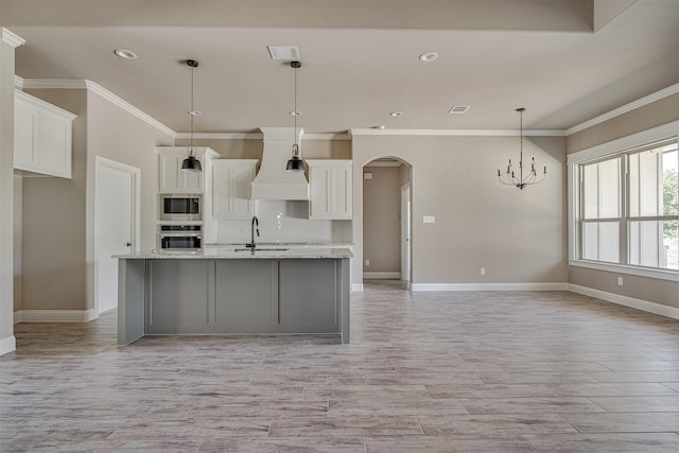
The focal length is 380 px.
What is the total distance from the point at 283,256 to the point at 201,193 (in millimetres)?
3578

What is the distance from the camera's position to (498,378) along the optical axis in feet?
9.41

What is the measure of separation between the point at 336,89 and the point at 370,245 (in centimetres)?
465

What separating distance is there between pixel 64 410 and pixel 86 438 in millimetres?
472

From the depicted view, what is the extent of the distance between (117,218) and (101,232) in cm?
47

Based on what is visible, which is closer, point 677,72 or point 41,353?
point 41,353

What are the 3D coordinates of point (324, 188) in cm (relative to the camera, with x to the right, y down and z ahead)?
(-28, -69, 681)

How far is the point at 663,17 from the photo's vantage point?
3105mm

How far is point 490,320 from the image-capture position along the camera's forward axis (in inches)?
182

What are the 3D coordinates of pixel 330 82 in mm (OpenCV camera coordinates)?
(-108, -1722, 4523)

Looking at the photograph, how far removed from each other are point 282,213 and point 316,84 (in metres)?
3.10

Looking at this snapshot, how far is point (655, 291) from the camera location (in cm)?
502

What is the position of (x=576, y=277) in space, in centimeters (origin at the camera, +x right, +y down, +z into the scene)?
(416, 89, 665)

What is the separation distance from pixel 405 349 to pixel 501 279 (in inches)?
159

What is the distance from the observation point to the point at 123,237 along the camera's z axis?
5496 millimetres

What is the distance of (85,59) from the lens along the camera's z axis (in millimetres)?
3951

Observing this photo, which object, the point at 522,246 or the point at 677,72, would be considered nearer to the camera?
the point at 677,72

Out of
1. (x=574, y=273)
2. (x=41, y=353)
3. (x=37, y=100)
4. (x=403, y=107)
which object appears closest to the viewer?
(x=41, y=353)

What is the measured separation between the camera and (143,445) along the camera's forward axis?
1980mm

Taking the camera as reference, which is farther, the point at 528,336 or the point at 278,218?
the point at 278,218

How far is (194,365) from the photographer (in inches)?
123

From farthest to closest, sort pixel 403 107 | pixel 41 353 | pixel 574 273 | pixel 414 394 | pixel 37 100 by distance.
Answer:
pixel 574 273 > pixel 403 107 > pixel 37 100 > pixel 41 353 > pixel 414 394

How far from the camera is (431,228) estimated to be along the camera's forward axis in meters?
6.86
